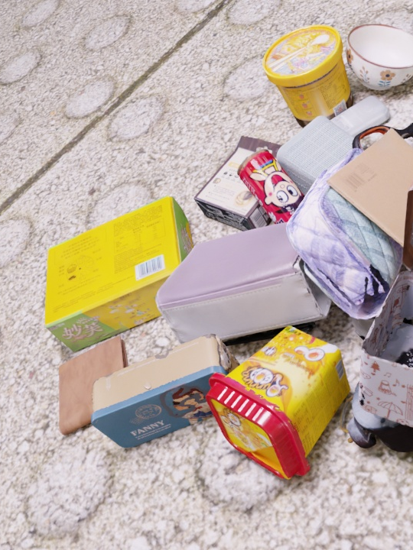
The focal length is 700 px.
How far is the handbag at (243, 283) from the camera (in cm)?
85.0
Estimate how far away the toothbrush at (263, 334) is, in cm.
86.7
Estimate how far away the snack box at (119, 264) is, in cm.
98.8
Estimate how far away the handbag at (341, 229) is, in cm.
78.5
